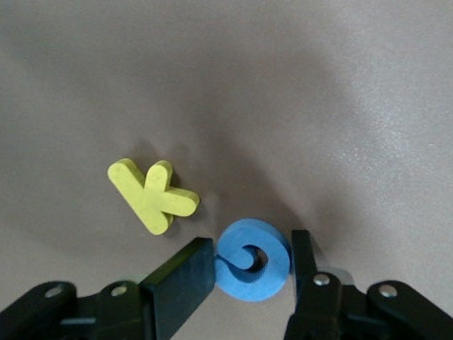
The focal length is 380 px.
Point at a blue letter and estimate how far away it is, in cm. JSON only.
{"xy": [251, 262], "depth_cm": 14.9}
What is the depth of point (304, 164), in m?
0.153
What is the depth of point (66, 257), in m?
0.158
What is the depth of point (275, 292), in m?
0.146
